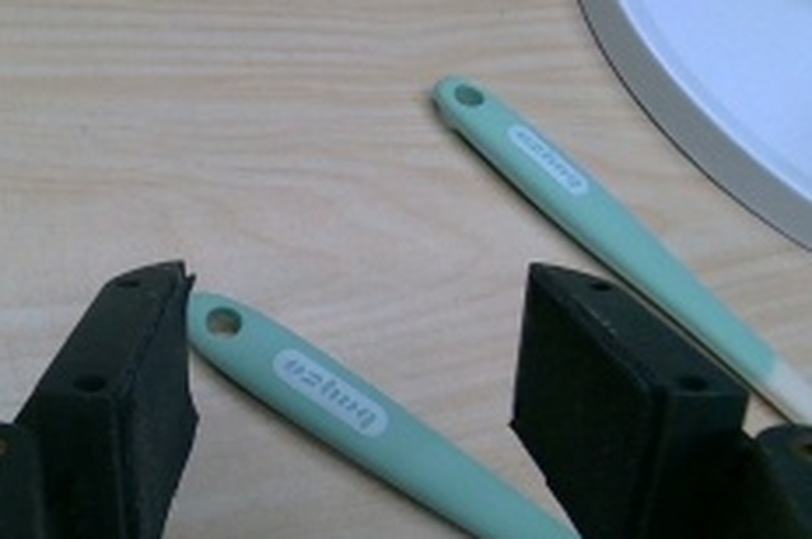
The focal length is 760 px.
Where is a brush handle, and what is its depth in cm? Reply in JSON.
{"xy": [330, 404], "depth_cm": 14.5}
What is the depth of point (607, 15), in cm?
22.5
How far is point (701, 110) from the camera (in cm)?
20.7
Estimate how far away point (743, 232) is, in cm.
20.5
